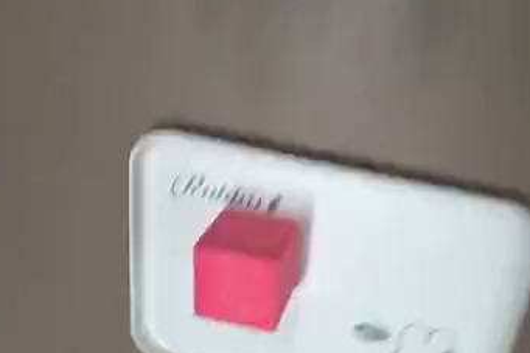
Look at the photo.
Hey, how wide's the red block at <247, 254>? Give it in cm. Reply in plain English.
Just about 8.0 cm.

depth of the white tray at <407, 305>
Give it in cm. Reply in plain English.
I'd estimate 46.6 cm.

